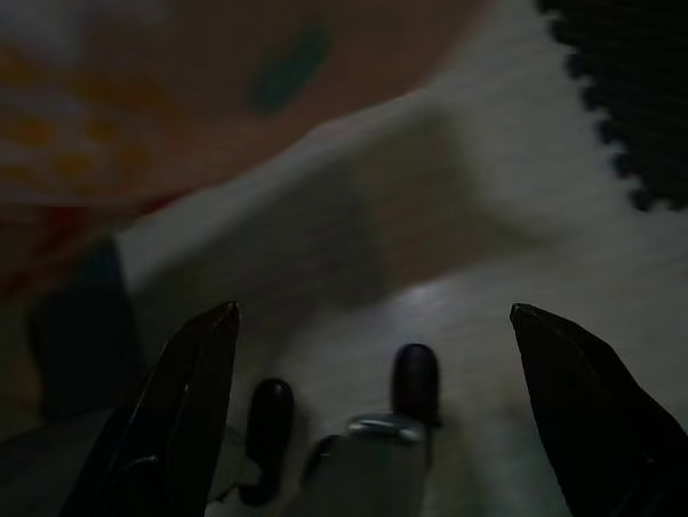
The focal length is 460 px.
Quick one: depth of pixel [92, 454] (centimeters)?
6.9 cm.
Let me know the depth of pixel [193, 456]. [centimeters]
8.0 cm.
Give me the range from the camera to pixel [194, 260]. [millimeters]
854 mm.
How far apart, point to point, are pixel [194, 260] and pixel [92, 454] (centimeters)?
82.0 cm.
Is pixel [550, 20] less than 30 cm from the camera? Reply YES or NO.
NO.
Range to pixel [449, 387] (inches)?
26.4 in.
